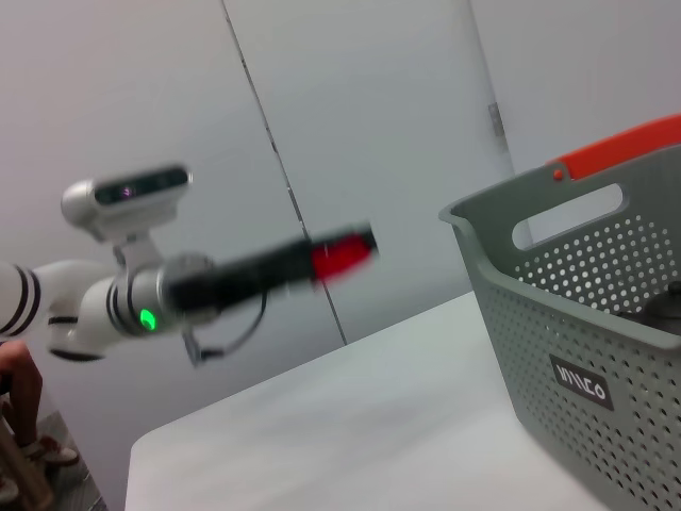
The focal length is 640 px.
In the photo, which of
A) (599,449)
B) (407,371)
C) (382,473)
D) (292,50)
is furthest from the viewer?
(292,50)

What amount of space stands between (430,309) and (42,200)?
21.32 inches

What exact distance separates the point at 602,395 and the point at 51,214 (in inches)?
28.08

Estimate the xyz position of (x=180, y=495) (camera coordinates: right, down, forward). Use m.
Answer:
(-0.161, 0.229, 0.625)

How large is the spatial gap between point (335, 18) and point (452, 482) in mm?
589

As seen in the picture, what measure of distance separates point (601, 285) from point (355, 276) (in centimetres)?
39.3

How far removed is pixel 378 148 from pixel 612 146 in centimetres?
36.4

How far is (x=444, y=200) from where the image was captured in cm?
90.3

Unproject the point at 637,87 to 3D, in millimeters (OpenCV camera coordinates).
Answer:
(282, -165, 632)

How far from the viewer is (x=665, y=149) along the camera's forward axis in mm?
567

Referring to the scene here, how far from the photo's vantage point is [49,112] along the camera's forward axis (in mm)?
805

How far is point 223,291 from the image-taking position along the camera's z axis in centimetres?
49.1

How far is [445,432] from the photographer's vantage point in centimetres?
57.0

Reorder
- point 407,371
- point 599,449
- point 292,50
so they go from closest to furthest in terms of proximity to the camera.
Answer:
point 599,449
point 407,371
point 292,50

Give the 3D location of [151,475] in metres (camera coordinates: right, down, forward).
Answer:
(-0.207, 0.230, 0.687)

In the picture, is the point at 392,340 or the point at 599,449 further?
the point at 392,340

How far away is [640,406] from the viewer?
0.337m

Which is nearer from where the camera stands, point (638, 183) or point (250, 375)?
point (638, 183)

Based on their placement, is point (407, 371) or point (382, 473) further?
point (407, 371)

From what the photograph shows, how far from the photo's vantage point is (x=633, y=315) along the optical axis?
57.0cm

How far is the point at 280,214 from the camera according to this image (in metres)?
0.875

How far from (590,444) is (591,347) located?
0.280 feet

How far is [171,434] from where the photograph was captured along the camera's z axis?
2.510 ft
